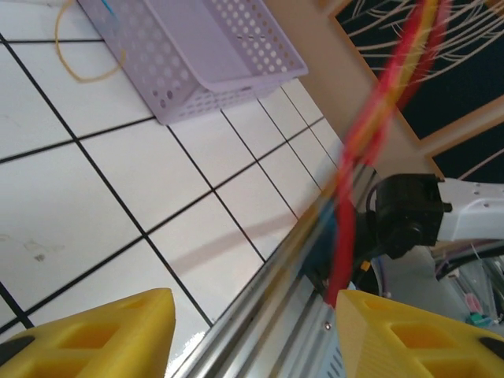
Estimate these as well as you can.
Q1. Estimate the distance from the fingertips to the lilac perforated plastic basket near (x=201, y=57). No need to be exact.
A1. 42 centimeters in a straight line.

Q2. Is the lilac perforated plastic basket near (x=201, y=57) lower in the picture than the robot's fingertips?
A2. No.

